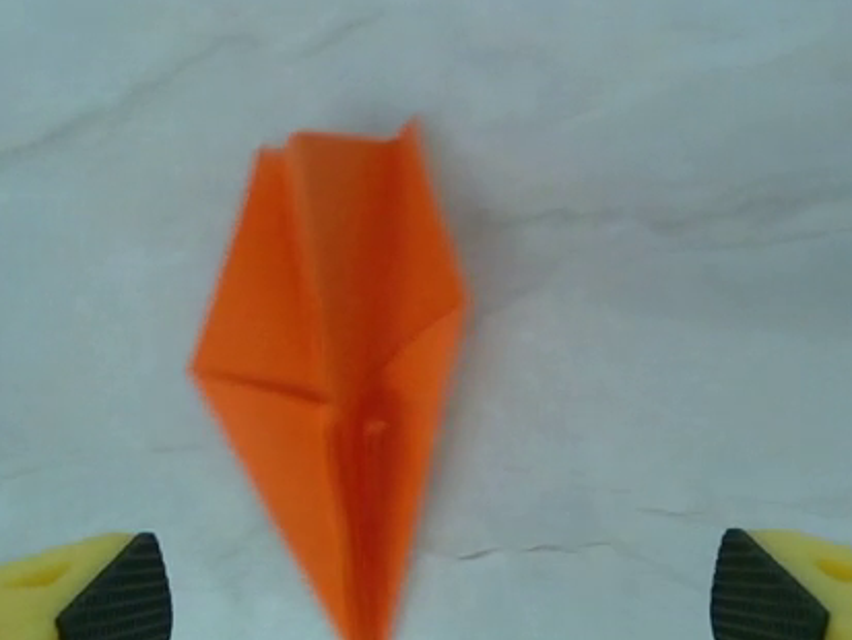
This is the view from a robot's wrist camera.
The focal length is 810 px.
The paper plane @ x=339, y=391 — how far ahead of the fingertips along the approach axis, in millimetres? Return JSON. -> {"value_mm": 159}
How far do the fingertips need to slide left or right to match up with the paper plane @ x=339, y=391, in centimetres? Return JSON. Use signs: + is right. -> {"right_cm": -3.2}
